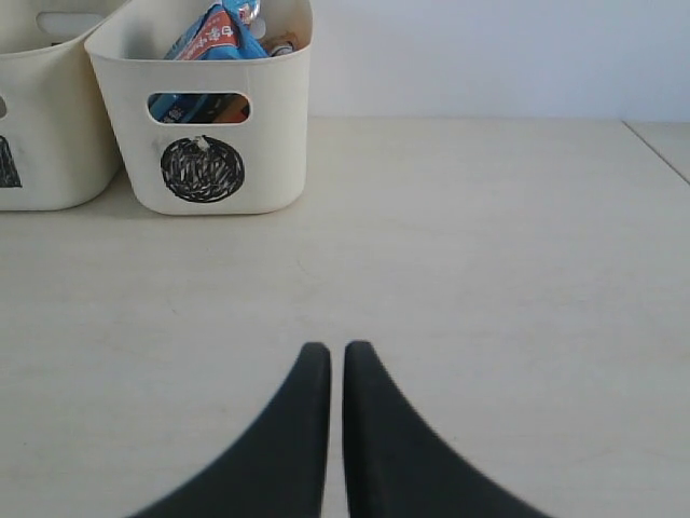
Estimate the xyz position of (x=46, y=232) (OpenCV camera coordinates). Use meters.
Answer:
(-0.250, -0.004, 0.453)

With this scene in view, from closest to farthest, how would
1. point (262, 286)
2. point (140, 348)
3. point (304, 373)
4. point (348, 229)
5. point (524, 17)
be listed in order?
point (304, 373), point (140, 348), point (262, 286), point (348, 229), point (524, 17)

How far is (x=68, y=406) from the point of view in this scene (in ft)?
1.018

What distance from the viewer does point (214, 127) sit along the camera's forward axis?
0.418 metres

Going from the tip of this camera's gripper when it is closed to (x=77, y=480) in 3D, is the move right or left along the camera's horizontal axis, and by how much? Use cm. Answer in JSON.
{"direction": "left", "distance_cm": 13.5}

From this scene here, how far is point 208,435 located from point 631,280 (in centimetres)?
32.9

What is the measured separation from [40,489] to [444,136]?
510 millimetres

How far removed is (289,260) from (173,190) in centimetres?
12.0

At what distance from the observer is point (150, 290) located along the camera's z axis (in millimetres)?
394

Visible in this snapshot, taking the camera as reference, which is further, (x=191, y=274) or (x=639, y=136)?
(x=639, y=136)

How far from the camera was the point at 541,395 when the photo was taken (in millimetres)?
323

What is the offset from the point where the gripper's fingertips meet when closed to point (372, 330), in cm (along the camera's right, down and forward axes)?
(2.1, 3.2, 24.4)

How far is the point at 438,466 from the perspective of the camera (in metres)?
0.071

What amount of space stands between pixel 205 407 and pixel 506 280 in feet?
0.781

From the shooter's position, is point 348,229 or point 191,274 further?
point 348,229

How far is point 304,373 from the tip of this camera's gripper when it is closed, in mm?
24

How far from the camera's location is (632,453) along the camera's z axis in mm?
292

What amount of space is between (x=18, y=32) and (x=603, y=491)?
0.688 metres

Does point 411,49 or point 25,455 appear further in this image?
point 411,49

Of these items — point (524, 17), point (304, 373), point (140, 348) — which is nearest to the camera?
point (304, 373)

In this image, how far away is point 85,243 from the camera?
441mm

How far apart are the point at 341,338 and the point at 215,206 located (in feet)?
0.595

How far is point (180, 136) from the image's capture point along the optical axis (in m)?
0.421

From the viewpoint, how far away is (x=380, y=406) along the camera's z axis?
8.8 centimetres

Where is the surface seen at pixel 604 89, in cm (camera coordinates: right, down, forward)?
(31.5, -17.8, 64.7)

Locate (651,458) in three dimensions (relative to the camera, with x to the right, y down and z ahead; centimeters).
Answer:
(16.7, 12.0, 29.0)

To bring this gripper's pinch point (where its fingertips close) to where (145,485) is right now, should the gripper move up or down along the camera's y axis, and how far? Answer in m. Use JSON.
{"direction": "down", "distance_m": 0.094}
